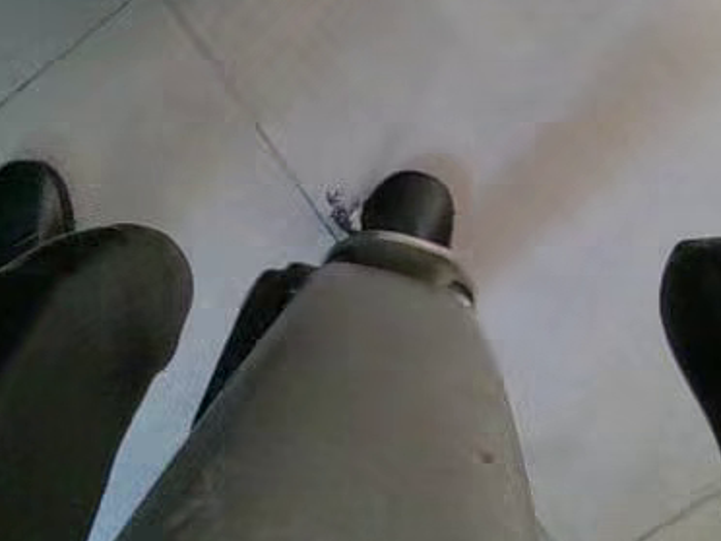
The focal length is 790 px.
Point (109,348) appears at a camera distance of 9 cm.
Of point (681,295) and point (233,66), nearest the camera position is point (681,295).
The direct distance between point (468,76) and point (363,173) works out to 10 cm.
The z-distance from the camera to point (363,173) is 58 cm.
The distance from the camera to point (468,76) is 56 cm.
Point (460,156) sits 58 cm from the camera.
